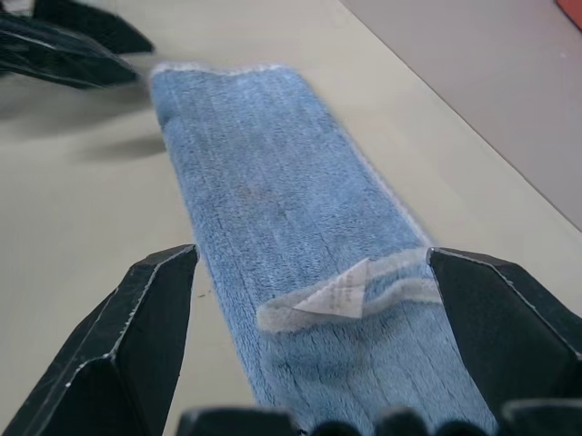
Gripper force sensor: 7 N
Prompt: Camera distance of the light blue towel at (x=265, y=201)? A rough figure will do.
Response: 21 centimeters

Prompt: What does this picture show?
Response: A light blue towel with a white band and a white tag lies on a pale tabletop between two black gripper jaws, with another dark object at the upper left.

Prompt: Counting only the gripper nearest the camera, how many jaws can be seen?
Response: Two jaws

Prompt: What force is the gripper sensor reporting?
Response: The gripper force sensor reads 7 N.

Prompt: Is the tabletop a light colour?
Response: Yes, the tabletop is a pale beige colour.

